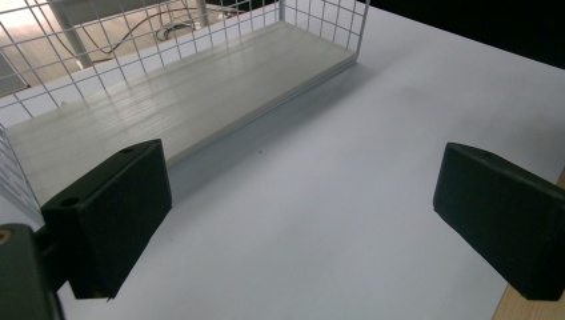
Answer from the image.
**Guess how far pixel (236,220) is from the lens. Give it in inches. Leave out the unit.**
9.3

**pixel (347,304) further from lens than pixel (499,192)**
yep

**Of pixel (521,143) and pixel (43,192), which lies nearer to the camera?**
pixel (43,192)

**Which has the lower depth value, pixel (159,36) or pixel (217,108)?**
pixel (217,108)

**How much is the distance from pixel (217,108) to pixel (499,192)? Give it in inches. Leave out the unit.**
11.0

